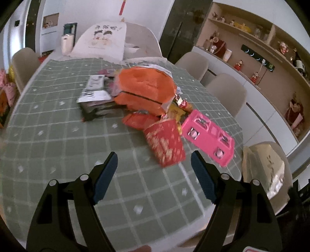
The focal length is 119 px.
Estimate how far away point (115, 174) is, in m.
0.183
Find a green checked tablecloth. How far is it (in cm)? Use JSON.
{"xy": [58, 140], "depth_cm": 18.0}
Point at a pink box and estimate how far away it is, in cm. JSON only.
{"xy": [209, 135], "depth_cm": 28.2}
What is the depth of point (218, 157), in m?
0.275
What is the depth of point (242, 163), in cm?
29.7
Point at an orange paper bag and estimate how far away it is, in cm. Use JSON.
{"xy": [145, 87], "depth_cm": 26.5}
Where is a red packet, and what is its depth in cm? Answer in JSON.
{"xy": [164, 143], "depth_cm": 19.9}
